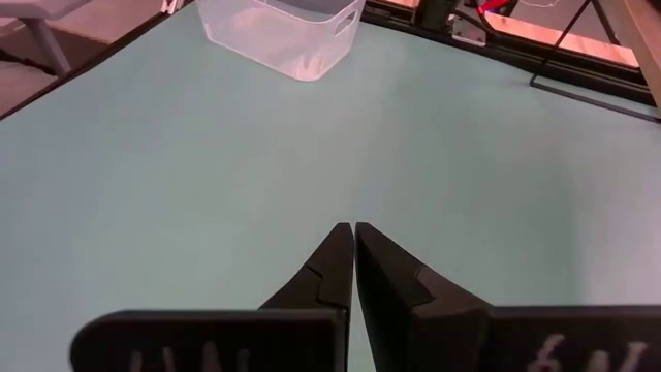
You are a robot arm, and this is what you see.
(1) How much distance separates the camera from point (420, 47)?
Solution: About 19.8 in
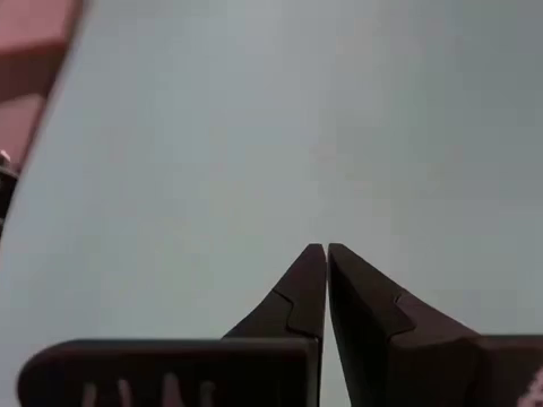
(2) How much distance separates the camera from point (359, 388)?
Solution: About 2.9 in
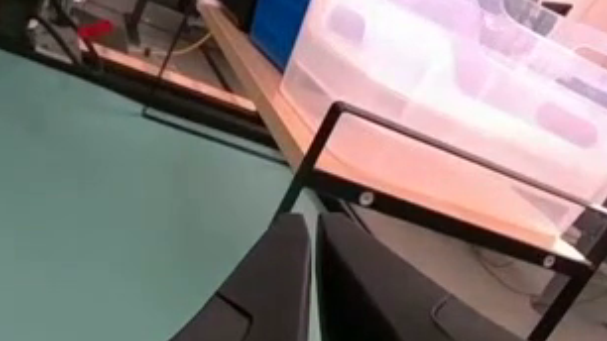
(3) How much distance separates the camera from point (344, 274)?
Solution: About 3.3 in
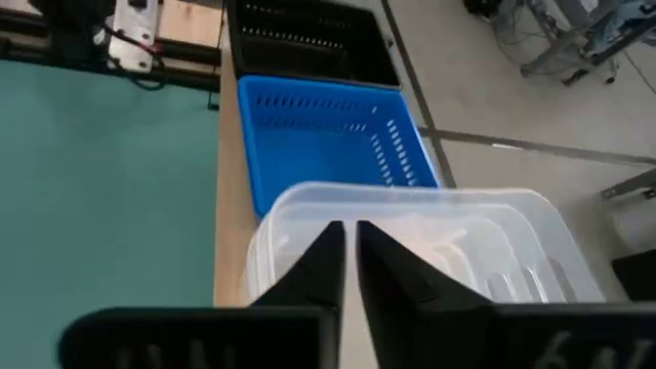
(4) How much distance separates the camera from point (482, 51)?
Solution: About 105.6 in
